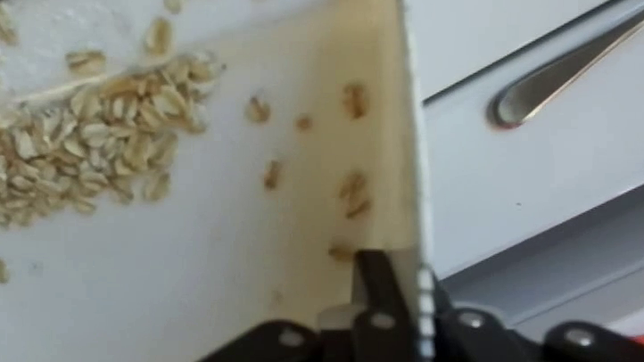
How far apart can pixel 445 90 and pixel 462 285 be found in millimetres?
107

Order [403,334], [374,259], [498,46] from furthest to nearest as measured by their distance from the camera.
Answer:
1. [498,46]
2. [374,259]
3. [403,334]

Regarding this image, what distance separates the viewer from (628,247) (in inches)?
14.00

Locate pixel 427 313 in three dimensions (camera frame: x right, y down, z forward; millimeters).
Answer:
(22, 27, 135)

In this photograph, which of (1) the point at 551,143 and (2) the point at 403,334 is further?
(1) the point at 551,143

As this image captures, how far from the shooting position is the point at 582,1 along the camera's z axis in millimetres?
306

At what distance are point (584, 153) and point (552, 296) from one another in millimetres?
85

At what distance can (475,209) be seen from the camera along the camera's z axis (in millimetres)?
330

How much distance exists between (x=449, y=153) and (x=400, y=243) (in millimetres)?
156

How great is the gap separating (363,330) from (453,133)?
0.207m

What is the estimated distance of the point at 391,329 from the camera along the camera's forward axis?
0.125 metres

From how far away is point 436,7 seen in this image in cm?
30.0

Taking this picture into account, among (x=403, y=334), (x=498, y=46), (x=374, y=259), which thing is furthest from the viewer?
(x=498, y=46)

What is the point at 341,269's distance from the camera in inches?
8.36

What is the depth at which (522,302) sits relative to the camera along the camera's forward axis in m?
0.364

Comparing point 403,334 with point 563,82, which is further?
point 563,82

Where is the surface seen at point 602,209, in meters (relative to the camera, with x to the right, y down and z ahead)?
(0.139, 0.015, 0.340)

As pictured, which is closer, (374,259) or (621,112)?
(374,259)

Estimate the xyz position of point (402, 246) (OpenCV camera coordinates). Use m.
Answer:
(0.020, 0.017, 0.167)

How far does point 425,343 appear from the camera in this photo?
12.5cm

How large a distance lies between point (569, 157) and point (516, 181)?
0.089 feet

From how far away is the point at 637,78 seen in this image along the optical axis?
318 mm

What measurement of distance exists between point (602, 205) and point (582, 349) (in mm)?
238
